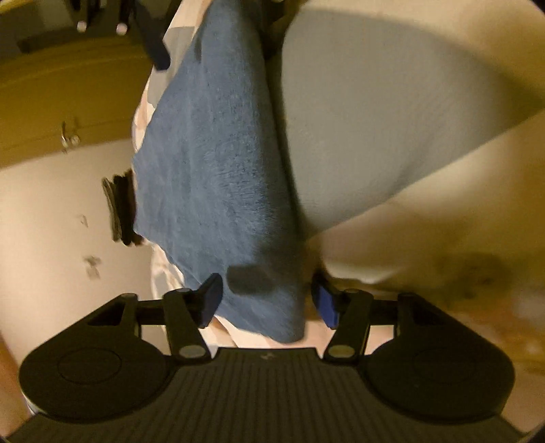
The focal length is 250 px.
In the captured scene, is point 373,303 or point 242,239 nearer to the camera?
point 373,303

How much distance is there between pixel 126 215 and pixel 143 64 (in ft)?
4.33

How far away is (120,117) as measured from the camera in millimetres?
1335

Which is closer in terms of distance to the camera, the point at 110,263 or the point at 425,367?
the point at 425,367

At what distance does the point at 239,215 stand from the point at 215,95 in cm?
6.5

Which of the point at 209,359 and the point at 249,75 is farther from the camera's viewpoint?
the point at 249,75

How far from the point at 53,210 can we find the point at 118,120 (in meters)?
0.83

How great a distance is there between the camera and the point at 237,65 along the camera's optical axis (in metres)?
0.10

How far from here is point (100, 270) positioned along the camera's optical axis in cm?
159.7

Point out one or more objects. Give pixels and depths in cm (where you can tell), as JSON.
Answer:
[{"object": "patchwork quilt", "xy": [374, 119]}, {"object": "folded blue garment", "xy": [218, 164], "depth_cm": 13.3}, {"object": "yellow door", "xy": [51, 102]}]

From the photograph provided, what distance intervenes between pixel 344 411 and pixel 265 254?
0.09m

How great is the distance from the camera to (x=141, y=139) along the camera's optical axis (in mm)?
549

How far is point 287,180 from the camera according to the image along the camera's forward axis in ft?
0.37

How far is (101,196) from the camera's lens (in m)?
1.57

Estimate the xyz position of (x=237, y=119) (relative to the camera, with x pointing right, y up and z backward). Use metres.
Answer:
(-0.015, 0.046, -0.112)

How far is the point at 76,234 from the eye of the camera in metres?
1.48

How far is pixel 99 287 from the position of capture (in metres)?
1.60

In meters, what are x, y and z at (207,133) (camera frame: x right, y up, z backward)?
(-0.036, 0.049, -0.139)
